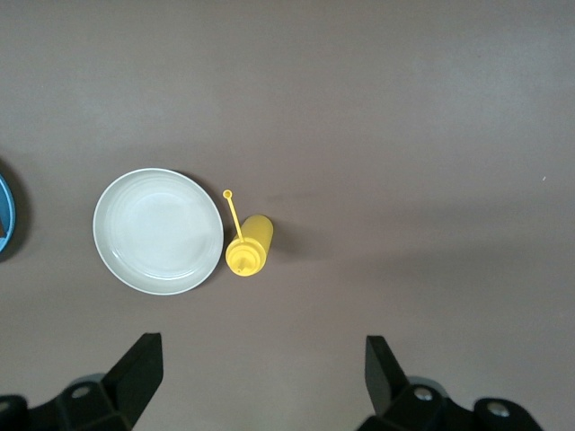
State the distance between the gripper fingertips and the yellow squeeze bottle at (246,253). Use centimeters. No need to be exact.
24 centimeters
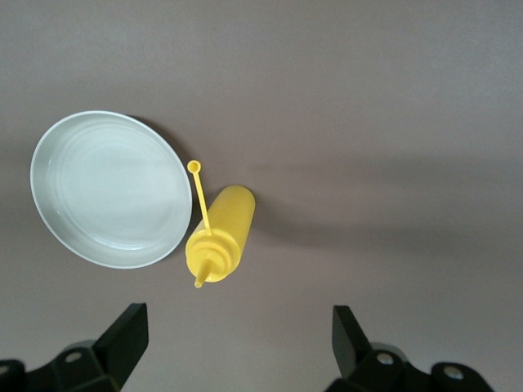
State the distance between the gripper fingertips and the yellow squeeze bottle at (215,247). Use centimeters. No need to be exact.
10 centimeters
